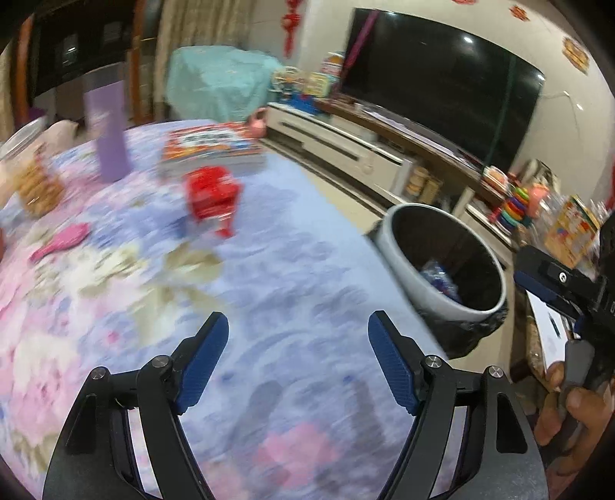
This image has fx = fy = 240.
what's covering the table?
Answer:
it's covered with a blue floral tablecloth that has pink and white flowers.
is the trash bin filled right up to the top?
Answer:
no, it's mostly empty with just a bit of stuff inside.
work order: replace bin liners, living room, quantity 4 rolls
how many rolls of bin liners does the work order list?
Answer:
it lists 4 rolls.
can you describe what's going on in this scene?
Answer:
a black gripper with blue pads is reaching out over a flower-patterned table in what looks like a living room. there's a crumpled red item, a tall purple container and a clear jar on the table, with a lined bin beside it. a big dark tv sits on a cabinet in the background, near some colorful toys.
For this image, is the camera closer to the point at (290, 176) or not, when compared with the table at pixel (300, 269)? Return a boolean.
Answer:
false
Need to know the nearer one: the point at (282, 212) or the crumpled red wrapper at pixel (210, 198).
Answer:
crumpled red wrapper at pixel (210, 198)
